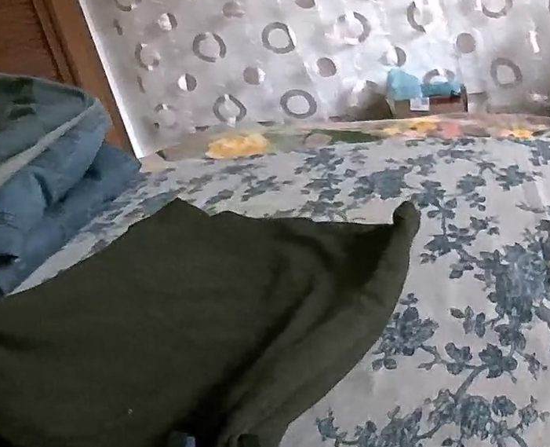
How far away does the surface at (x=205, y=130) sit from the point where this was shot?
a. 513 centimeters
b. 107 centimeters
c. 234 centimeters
c
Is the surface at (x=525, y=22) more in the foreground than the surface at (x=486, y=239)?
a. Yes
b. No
b
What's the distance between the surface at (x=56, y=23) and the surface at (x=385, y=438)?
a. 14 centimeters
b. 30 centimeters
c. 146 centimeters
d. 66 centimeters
c
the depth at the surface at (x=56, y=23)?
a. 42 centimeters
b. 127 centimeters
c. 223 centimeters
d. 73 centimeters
b
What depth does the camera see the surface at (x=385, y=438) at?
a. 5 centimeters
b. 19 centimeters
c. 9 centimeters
b
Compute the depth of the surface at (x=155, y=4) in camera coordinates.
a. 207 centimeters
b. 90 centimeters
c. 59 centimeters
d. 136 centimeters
a
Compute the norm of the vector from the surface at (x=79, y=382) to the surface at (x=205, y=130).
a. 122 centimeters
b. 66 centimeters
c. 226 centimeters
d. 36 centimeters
c
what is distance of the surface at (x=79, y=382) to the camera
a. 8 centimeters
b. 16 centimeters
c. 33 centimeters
b
